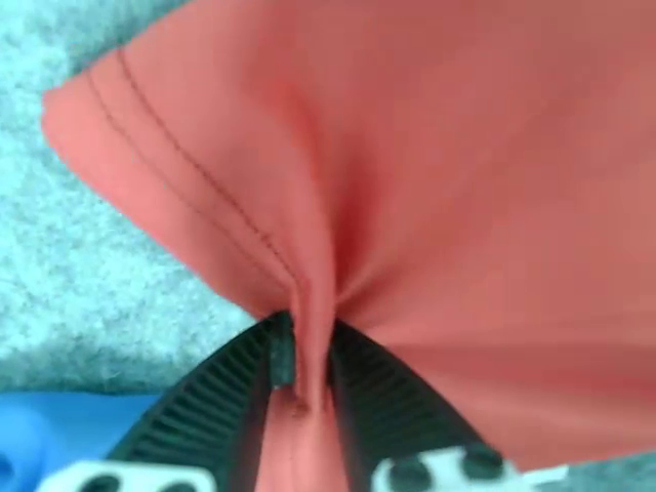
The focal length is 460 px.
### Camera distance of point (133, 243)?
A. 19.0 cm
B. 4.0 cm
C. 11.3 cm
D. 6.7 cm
C.

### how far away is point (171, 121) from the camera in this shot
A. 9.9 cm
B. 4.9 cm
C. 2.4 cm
A.

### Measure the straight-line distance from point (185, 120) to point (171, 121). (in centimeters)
0.3 cm.

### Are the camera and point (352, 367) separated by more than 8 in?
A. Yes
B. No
B.

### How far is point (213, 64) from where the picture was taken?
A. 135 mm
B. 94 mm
B.

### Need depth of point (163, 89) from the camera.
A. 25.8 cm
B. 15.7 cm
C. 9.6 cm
C.

